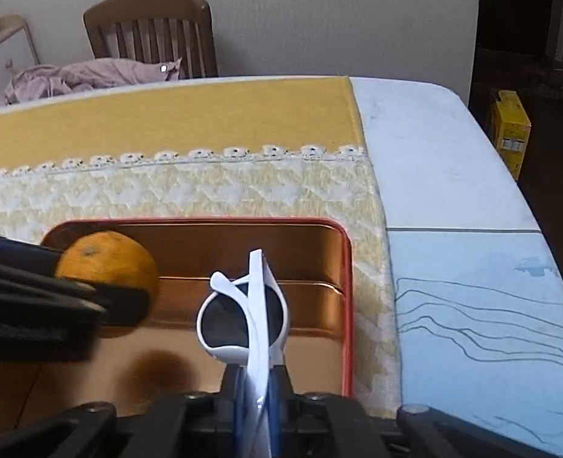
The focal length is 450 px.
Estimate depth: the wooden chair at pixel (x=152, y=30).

1110 millimetres

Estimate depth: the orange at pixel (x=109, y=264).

198 millimetres

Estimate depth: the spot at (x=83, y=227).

264 millimetres

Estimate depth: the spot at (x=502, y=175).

381 millimetres

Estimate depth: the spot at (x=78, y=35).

1160 millimetres

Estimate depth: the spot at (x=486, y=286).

286 millimetres

